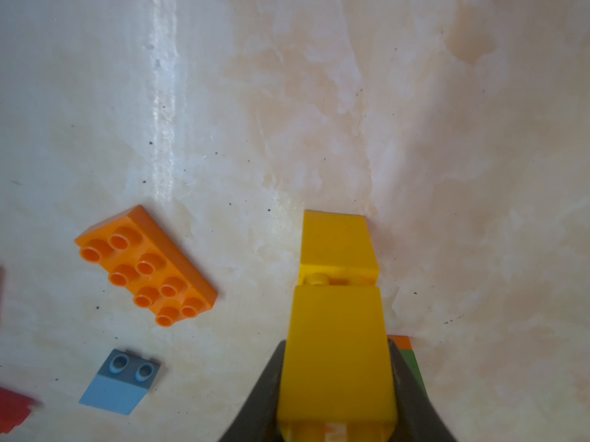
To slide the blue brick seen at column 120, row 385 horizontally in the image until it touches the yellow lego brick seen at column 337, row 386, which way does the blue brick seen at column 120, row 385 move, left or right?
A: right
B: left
A
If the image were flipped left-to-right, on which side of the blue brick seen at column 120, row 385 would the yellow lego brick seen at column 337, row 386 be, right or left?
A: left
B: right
A
